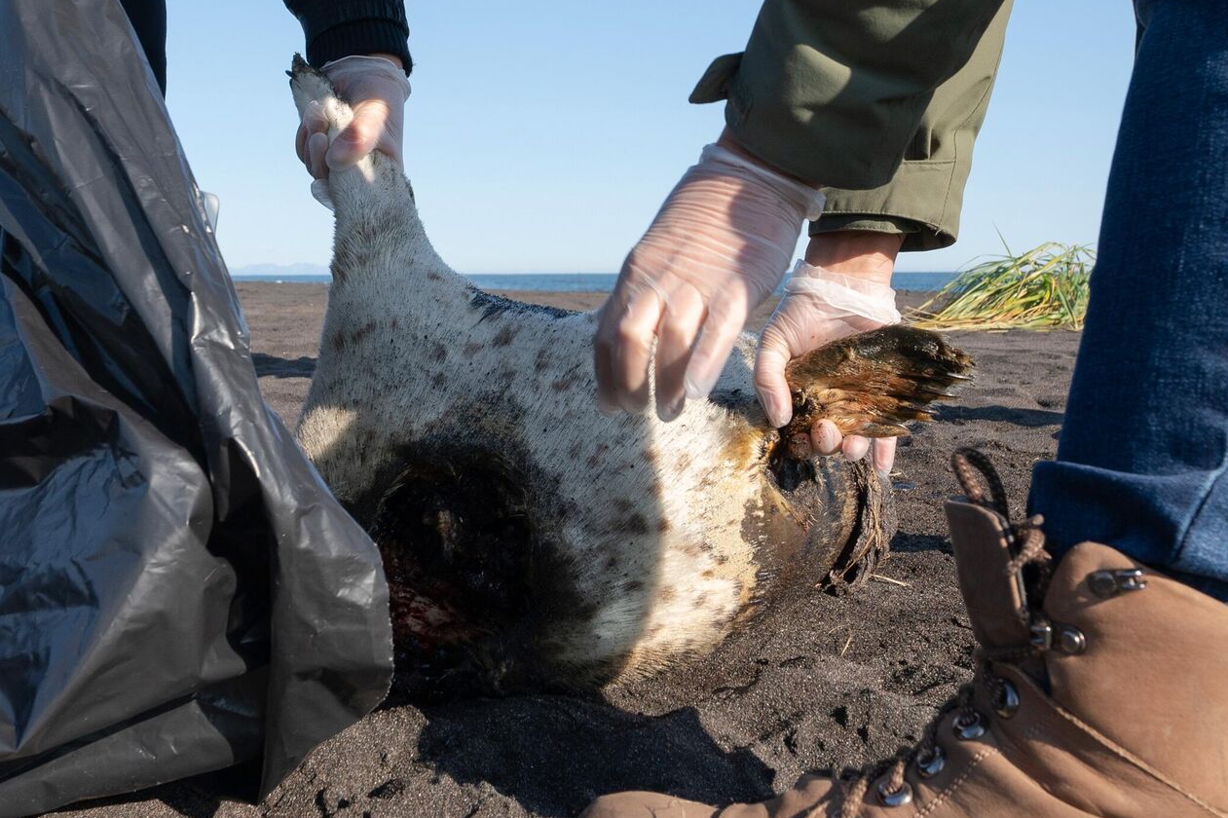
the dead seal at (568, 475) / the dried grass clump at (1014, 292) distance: 2825 mm
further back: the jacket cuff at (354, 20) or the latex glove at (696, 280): the jacket cuff
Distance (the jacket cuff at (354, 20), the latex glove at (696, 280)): 572 mm
